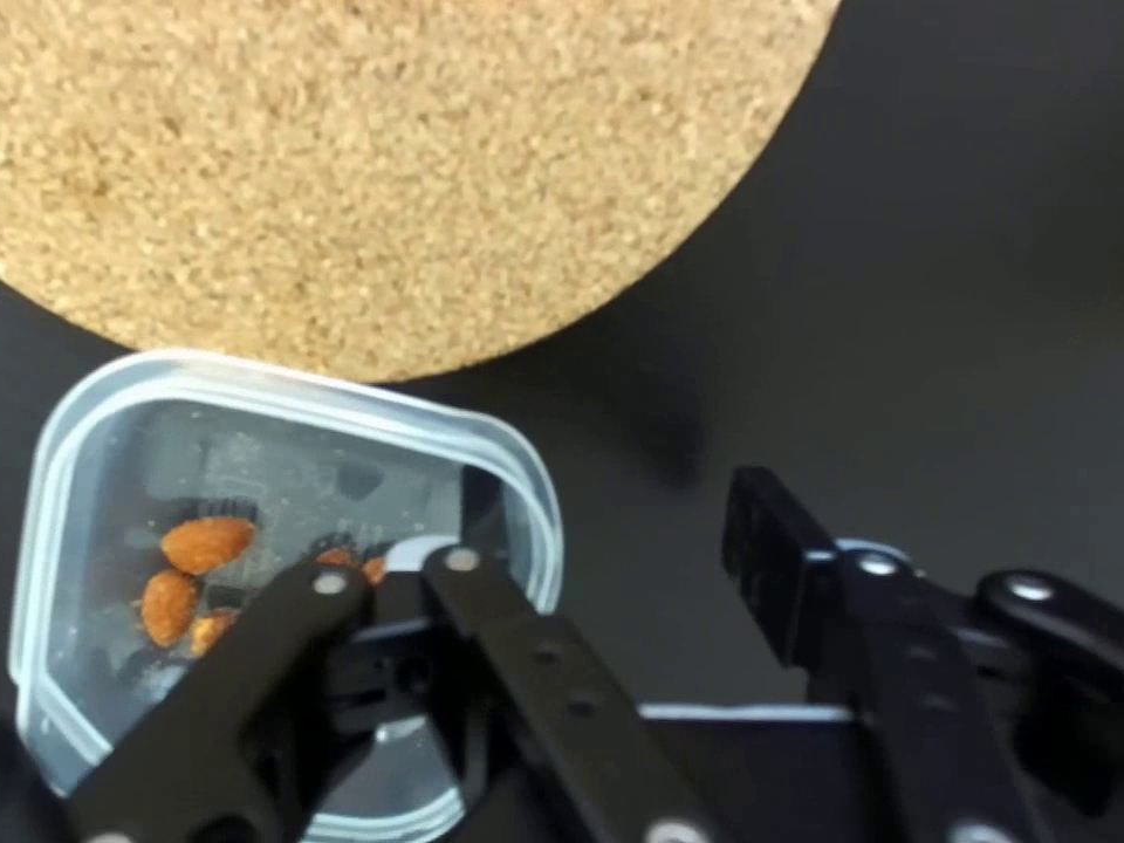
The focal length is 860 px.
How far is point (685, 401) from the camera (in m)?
0.178
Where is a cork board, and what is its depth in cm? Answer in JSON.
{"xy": [312, 187], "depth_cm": 15.5}
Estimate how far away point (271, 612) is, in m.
0.110
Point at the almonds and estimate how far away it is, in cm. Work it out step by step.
Position in the image: (206, 543)
Edges: (169, 561), (250, 521)
Size in the image = √((250 − 169)² + (561 − 521)²) = 90 px
Actual size ≈ 1.8 cm
Depth = focal length × actual size ÷ size in the image = 860 × 1.8 ÷ 90 = 17.2 cm
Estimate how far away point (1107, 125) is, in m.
0.166
